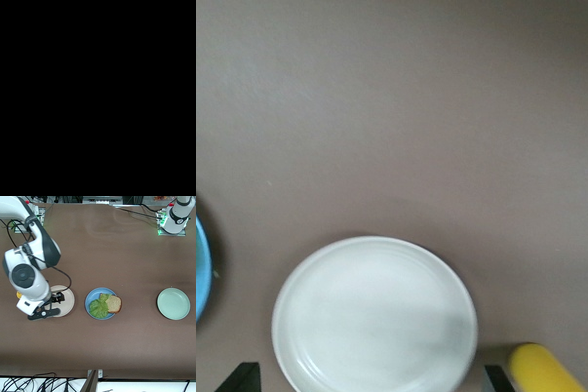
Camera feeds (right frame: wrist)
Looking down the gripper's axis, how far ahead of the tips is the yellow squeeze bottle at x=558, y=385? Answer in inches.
Roughly 6.1 inches ahead of the tips.

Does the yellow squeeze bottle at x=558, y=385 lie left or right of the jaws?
Hmm, right.

